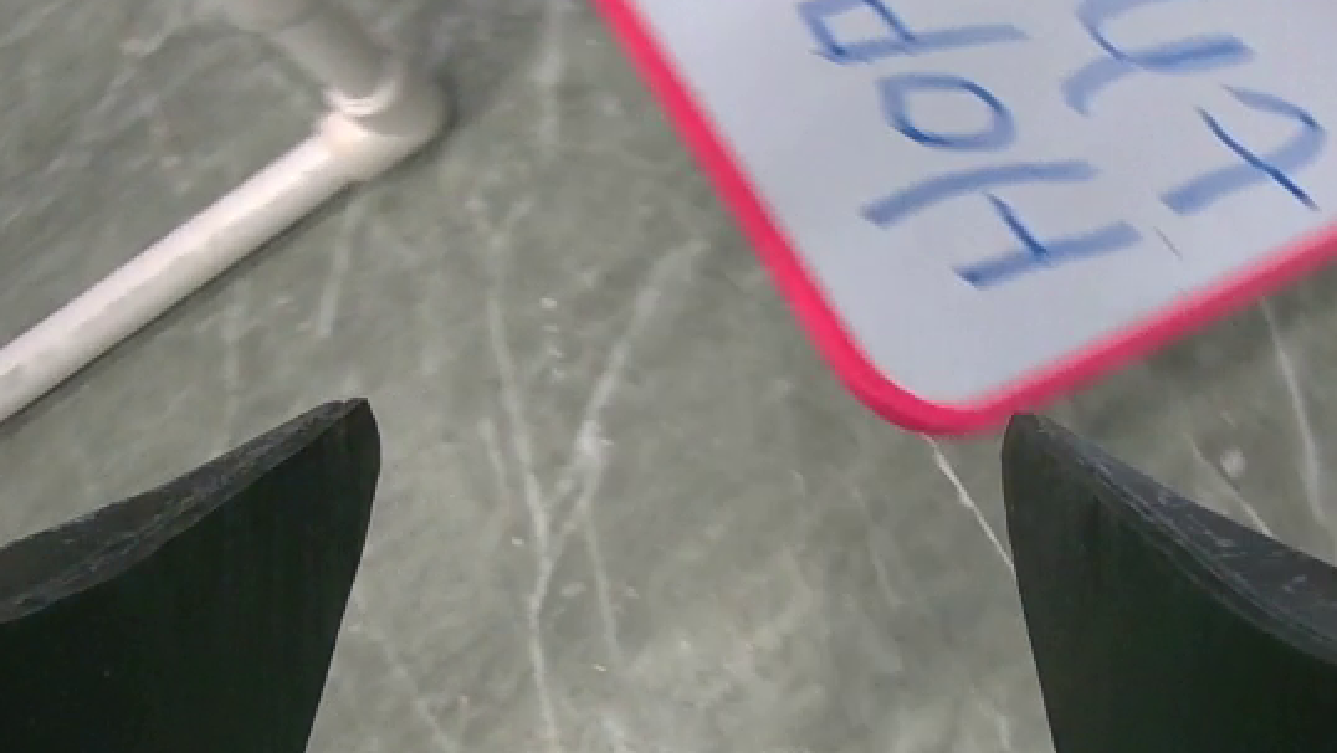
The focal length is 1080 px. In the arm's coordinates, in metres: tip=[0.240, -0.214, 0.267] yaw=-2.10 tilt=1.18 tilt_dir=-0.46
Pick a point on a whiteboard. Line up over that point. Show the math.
Whiteboard: pixel (1062, 78)
Where the gripper would land: (844, 546)
Offset right in the image ≈ 0.072 m
Offset up in the image ≈ 0.115 m
Image right, in the arm's axes = (cos(yaw), sin(yaw)) = (cos(-2.10), sin(-2.10)) = (-0.505, -0.863)
Image up, in the arm's axes = (-sin(yaw), cos(yaw)) = (0.863, -0.505)
Move = offset right × image right + offset up × image up = 0.072 × (-0.505, -0.863) + 0.115 × (0.863, -0.505) = (0.063, -0.120) m
Goal = tip + move = (0.240, -0.214) + (0.063, -0.120) = (0.303, -0.334) m
Distance to move = √(0.063² + (-0.120)²) = 0.136 m
Lined up already (within 0.02 m)? 0.136 ≥ 0.02, so no
